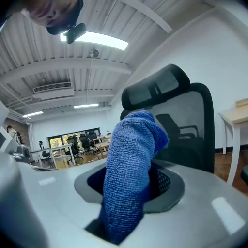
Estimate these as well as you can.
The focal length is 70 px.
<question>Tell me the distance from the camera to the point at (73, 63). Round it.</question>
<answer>4 feet</answer>
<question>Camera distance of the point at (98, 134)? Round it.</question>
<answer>15 feet</answer>
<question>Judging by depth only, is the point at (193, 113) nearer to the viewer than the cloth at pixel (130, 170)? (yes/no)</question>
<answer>no</answer>
